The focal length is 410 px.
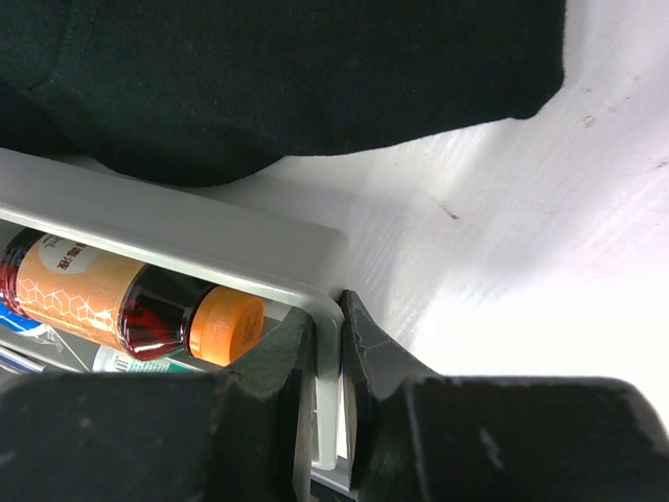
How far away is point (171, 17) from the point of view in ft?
0.325

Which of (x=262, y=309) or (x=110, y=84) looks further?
(x=262, y=309)

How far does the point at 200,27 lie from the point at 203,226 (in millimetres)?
58

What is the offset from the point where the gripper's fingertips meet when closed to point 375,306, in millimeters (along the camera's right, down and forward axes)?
(21, 8, 37)

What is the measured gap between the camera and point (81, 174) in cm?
15.1

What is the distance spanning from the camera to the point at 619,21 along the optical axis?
0.103 m

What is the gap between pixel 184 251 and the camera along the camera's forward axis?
0.120 meters

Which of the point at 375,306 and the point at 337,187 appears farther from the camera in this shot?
the point at 375,306

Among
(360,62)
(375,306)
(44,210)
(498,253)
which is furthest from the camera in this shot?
(375,306)

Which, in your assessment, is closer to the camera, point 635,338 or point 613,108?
point 613,108

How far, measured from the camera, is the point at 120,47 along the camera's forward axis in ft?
0.347

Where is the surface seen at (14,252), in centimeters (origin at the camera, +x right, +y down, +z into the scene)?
(-12.5, 0.0, 15.7)

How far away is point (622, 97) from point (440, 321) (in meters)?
0.106

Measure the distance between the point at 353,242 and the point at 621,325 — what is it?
4.25 inches

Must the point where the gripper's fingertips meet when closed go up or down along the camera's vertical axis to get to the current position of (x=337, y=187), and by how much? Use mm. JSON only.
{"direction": "up", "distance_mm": 41}

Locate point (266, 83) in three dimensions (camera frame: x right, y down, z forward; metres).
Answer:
(-0.019, -0.046, 0.111)

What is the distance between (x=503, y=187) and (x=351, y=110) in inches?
2.34

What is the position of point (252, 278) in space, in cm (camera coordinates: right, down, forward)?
(-2.3, 0.7, 11.4)

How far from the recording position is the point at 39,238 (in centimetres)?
15.9

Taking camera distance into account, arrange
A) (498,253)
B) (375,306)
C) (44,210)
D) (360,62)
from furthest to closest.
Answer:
1. (375,306)
2. (498,253)
3. (44,210)
4. (360,62)

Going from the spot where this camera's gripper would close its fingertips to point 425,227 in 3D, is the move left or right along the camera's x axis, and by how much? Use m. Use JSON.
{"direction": "right", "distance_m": 0.036}

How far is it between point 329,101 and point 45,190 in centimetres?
10.5

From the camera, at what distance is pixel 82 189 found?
14.3cm

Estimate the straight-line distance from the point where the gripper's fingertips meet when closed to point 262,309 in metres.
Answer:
0.030

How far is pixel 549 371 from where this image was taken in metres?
0.180

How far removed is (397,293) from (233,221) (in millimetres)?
79

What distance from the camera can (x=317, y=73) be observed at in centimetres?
10.8
